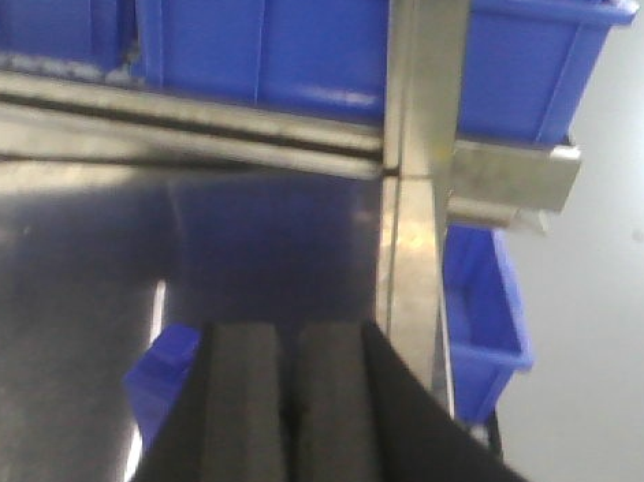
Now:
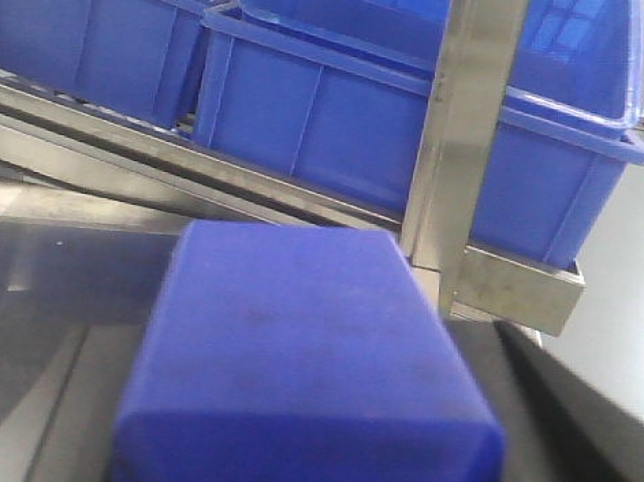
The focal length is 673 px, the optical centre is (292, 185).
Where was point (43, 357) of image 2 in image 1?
[38, 373]
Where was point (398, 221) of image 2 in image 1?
[379, 132]
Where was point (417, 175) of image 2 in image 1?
[391, 83]
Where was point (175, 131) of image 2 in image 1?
[122, 69]
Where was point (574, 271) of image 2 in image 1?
[569, 143]
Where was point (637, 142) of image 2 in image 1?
[620, 1]
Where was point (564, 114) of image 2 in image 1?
out of view
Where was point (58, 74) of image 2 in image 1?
out of view
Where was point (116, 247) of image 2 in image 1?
[89, 222]
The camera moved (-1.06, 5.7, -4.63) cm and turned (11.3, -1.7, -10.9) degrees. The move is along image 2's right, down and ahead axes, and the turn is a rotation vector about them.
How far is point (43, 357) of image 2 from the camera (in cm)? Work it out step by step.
In image 1: (38, 373)
Lens distortion: small
Without the rotation = (38, 373) rotated by (-11.3, 1.7, 10.9) degrees = (-2, 468)
Parallax in y = 468 - 357 = 111 px
Pixels from centre = 468 - 185 = 283 px
Depth = (focal length * move down - pixels from centre * move ahead) / parallax = (673 * 5.7 - 283 * (-4.63)) / 111 = (3836.1 - (-1310.29)) / 111 = 5146.39 / 111 = 46.4 cm
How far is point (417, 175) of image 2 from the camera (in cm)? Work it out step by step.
In image 1: (391, 83)
Lens distortion: small
Without the rotation = (391, 83) rotated by (-11.3, 1.7, 10.9) degrees = (416, 238)
Parallax in y = 238 - 175 = 63 px
Pixels from centre = 238 - 185 = 53 px
Depth = (focal length * move down - pixels from centre * move ahead) / parallax = (673 * 5.7 - 53 * (-4.63)) / 63 = (3836.1 - (-245.39)) / 63 = 4081.49 / 63 = 64.8 cm
